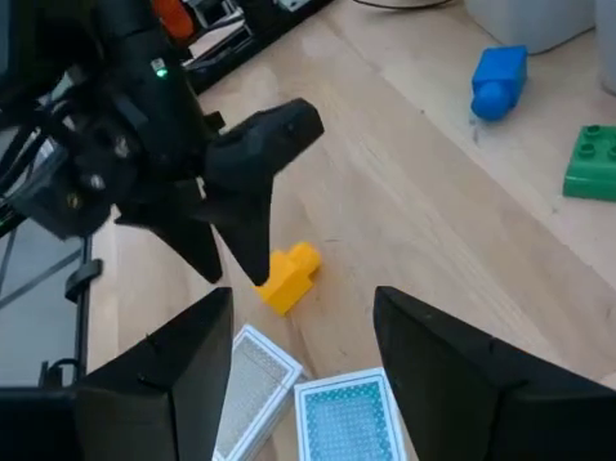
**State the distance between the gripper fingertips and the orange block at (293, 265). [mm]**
222 millimeters.

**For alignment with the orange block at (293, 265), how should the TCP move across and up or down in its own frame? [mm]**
Right: 14 millimeters and down: 85 millimeters.

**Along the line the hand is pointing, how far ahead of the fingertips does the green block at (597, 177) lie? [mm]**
165 millimeters.

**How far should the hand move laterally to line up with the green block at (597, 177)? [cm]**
Right: 20.5 centimeters.

